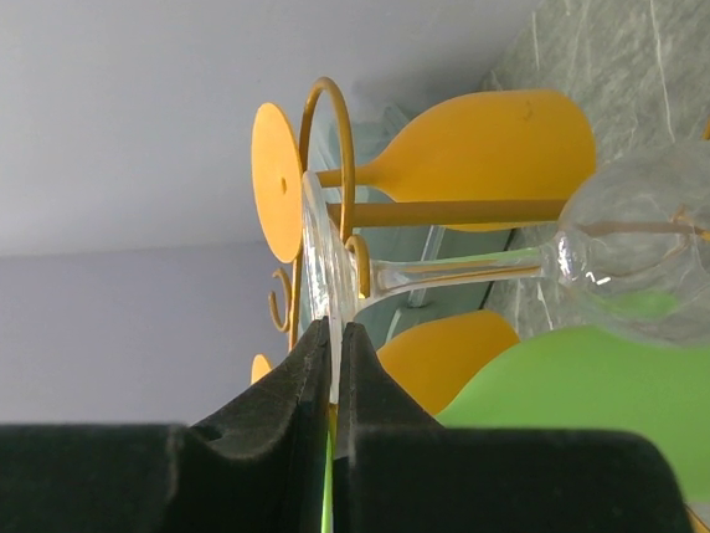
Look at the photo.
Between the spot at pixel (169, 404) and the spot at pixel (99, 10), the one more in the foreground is the spot at pixel (99, 10).
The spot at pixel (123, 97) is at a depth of 63 cm.
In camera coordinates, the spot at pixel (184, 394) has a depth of 97 cm.
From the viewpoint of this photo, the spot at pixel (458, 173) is 27 cm away.
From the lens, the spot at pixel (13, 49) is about 53 cm away.
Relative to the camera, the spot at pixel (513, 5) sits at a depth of 58 cm.
